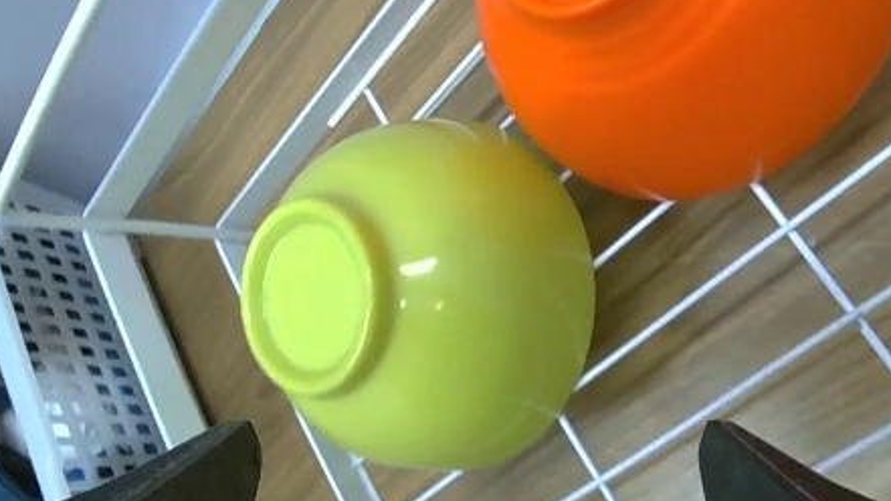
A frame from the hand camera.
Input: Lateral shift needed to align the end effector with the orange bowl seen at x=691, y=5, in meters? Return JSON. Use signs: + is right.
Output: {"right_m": 0.043}
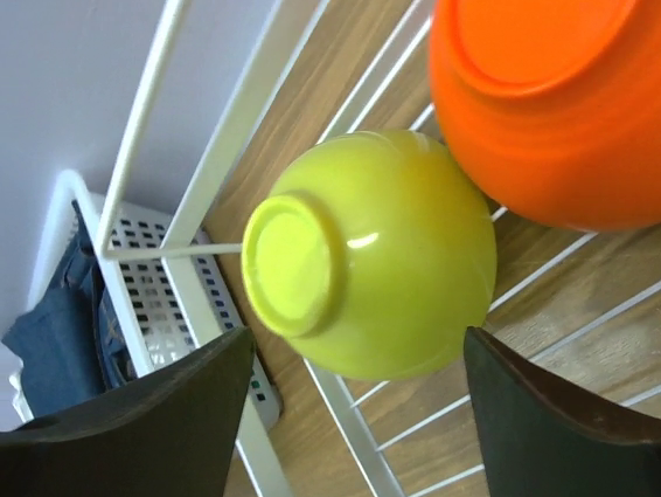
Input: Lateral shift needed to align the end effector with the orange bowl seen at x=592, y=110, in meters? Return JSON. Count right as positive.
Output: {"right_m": 0.058}
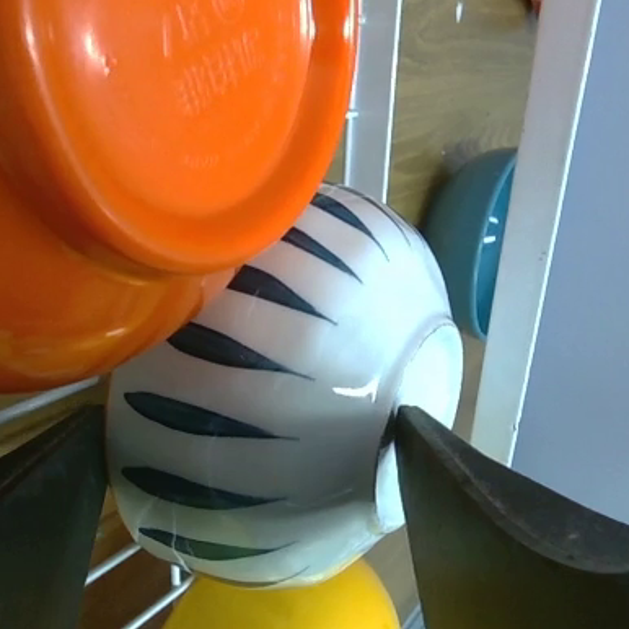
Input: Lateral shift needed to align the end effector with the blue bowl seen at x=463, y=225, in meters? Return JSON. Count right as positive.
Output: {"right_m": 0.106}
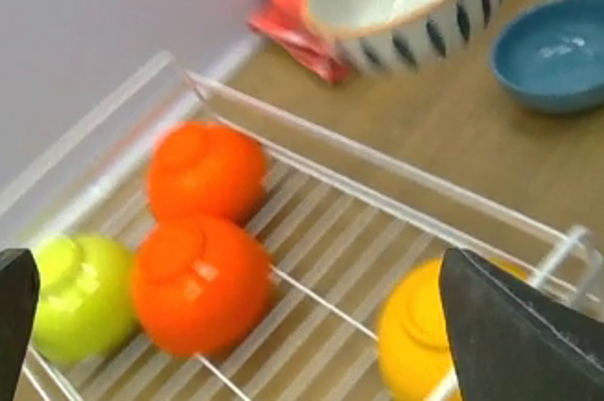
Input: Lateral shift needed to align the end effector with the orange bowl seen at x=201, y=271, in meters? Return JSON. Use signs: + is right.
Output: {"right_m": -0.039}
